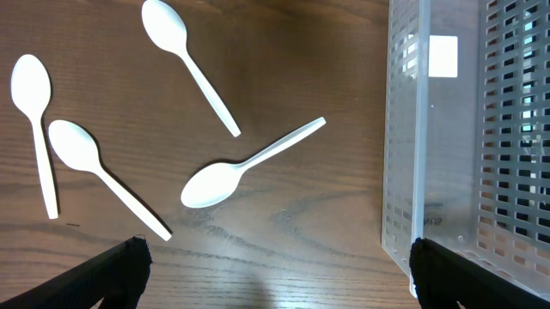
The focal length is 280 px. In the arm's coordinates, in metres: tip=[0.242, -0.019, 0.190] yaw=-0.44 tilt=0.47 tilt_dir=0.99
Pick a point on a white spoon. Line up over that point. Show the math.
White spoon: pixel (73, 142)
Spot straight below the gripper: (263, 187)
Error right in the image ≈ -0.195 m
Error up in the image ≈ 0.045 m
Image right, in the arm's axes = (cos(yaw), sin(yaw)) = (cos(-0.44), sin(-0.44)) = (0.905, -0.426)
Image up, in the arm's axes = (-sin(yaw), cos(yaw)) = (0.426, 0.905)
Move = error right * image right + error up * image up = -0.195 * (0.905, -0.426) + 0.045 * (0.426, 0.905) = (-0.157, 0.124) m
New position = tip + move = (0.242, -0.019) + (-0.157, 0.124) = (0.085, 0.105) m
Length of the move = sqrt((-0.157)^2 + 0.124^2) = 0.200 m
Lined up before the move (within 0.02 m)? 0.200 >= 0.02, so no
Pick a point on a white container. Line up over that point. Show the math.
White container: pixel (467, 151)
Spot straight below the gripper: (263, 187)
Error right in the image ≈ 0.227 m
Error up in the image ≈ 0.042 m
Image right, in the arm's axes = (cos(yaw), sin(yaw)) = (cos(-0.44), sin(-0.44)) = (0.905, -0.426)
Image up, in the arm's axes = (-sin(yaw), cos(yaw)) = (0.426, 0.905)
Move = error right * image right + error up * image up = 0.227 * (0.905, -0.426) + 0.042 * (0.426, 0.905) = (0.223, -0.059) m
New position = tip + move = (0.242, -0.019) + (0.223, -0.059) = (0.465, -0.078) m
Length of the move = sqrt(0.223^2 + (-0.059)^2) = 0.231 m
Lined up before the move (within 0.02 m)? 0.231 >= 0.02, so no
